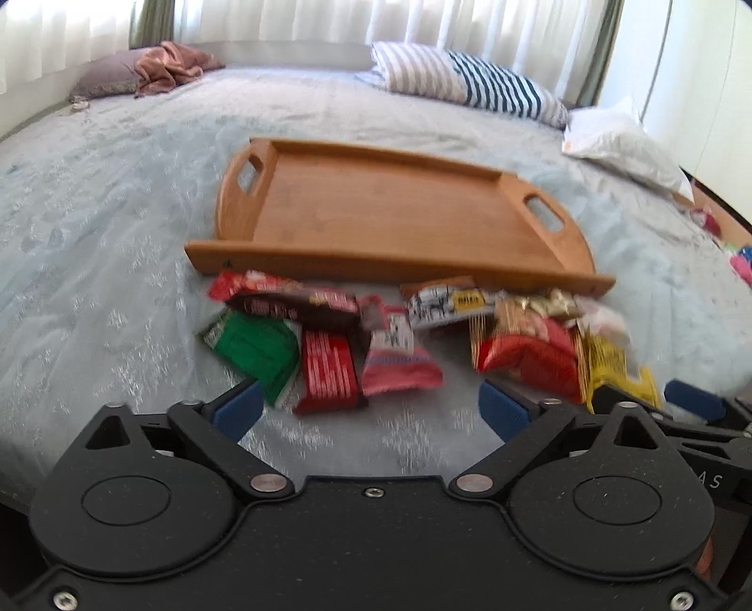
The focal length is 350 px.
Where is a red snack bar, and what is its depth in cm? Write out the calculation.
Location: (330, 378)
Opposite edges: (302, 372), (356, 378)
Apparent size = √((356 − 302)² + (378 − 372)²) = 54 px
Physical size ≈ 2.7 cm
Depth = focal length × physical size ÷ apparent size = 350 × 2.7 ÷ 54 = 17.5 cm
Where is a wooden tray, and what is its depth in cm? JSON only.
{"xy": [322, 211], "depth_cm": 31.4}
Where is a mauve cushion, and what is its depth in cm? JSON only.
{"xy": [116, 71], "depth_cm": 75.4}
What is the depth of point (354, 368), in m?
0.181
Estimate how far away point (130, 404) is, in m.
0.146
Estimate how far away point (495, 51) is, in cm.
140.5
